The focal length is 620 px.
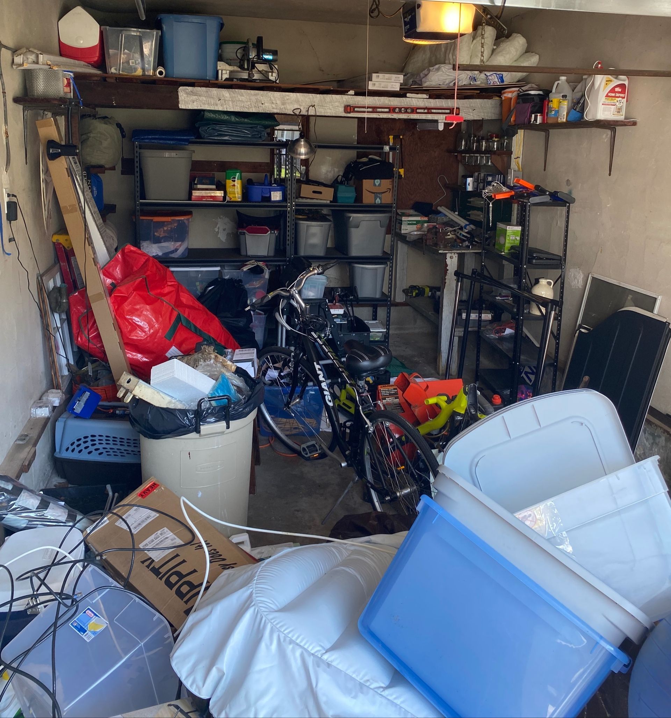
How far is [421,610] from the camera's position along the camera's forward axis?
113cm

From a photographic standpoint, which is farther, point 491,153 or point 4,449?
point 491,153

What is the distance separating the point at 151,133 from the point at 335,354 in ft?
7.13

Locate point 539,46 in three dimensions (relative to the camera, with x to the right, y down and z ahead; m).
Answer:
(1.36, -2.09, 4.14)

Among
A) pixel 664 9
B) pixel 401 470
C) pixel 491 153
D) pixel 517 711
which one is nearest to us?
pixel 517 711

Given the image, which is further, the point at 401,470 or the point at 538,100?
the point at 538,100

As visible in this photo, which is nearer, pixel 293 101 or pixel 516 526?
pixel 516 526

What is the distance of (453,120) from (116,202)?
263 cm

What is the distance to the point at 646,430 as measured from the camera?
3123 mm

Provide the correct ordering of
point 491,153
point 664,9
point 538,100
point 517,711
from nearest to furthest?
1. point 517,711
2. point 664,9
3. point 538,100
4. point 491,153

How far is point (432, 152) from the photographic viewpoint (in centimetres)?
530

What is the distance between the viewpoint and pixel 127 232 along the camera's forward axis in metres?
4.94

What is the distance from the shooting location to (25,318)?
8.90 feet

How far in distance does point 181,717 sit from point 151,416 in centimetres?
111

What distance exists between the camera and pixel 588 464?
144 centimetres

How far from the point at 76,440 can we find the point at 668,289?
2898 mm

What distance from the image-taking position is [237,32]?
15.3ft

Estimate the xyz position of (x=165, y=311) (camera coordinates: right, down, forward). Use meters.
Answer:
(-0.90, -0.25, 3.28)

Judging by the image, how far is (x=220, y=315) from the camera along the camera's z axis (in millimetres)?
4176

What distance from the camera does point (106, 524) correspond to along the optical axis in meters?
1.99

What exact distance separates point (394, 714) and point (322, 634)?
0.65 feet

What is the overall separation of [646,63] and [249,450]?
2.73 metres

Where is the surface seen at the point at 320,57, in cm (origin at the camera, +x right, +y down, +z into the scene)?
(-11, -237, 488)
